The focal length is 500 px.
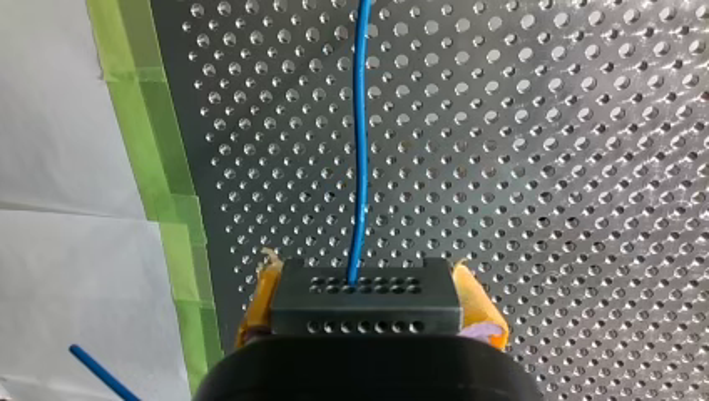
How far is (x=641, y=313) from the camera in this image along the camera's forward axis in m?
0.394

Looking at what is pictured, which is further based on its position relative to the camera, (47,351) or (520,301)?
(47,351)

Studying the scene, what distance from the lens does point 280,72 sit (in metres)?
0.358

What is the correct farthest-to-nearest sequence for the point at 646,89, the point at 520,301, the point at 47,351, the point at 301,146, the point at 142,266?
the point at 47,351, the point at 142,266, the point at 520,301, the point at 301,146, the point at 646,89

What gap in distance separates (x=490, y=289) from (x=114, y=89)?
13.11 inches

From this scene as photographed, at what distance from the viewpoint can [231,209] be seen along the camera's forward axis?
416mm

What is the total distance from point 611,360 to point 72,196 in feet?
1.567

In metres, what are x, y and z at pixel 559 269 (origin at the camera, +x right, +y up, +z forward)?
(0.156, -0.043, 0.389)

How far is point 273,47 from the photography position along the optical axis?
13.82 inches

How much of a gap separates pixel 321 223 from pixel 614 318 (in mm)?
244

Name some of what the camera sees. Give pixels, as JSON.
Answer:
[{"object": "black connector block", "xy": [365, 294]}, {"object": "thin blue cable", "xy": [360, 167]}]

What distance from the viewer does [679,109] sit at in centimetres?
32.4

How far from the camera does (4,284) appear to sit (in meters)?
0.515

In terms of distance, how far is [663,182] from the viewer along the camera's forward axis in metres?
0.347

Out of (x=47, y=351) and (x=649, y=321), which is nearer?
(x=649, y=321)

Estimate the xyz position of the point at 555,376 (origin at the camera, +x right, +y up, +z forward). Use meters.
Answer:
(0.171, -0.140, 0.435)

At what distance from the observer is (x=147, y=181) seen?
41.7 cm

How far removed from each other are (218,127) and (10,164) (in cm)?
20.4
